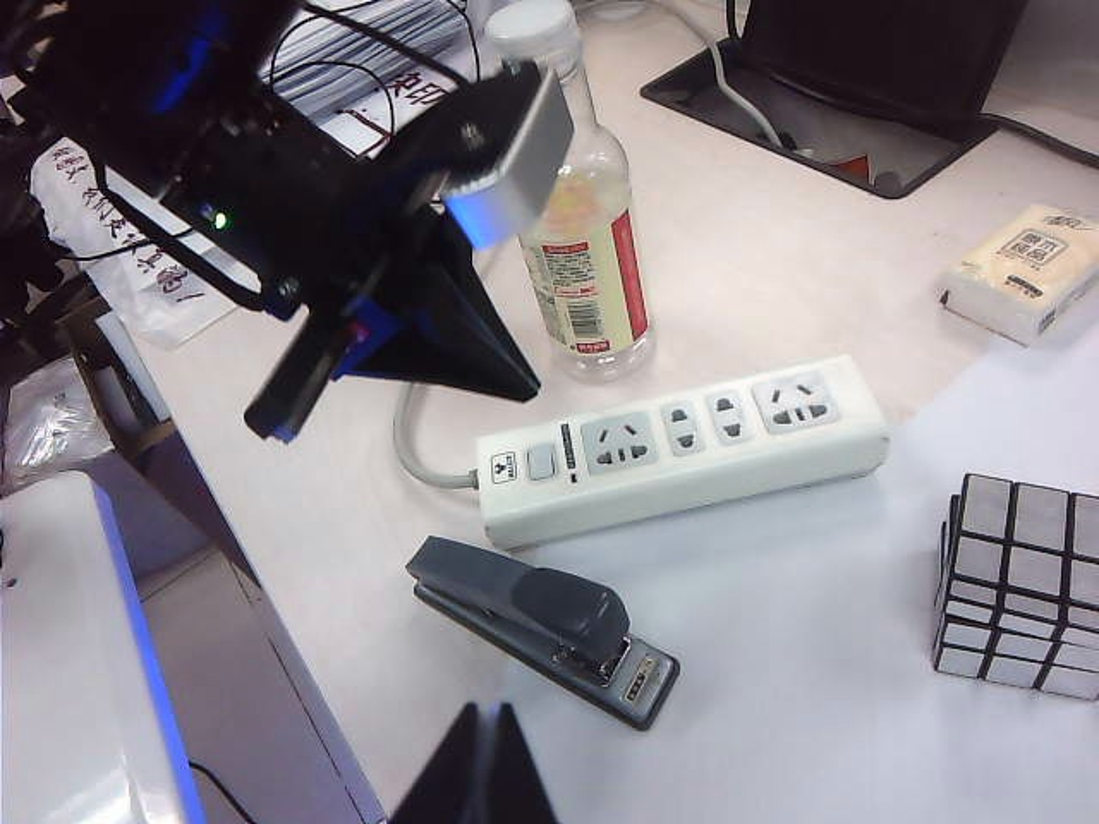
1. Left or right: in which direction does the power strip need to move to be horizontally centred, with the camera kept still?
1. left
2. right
1
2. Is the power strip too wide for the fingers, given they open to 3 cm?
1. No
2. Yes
2
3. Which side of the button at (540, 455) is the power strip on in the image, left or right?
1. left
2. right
2
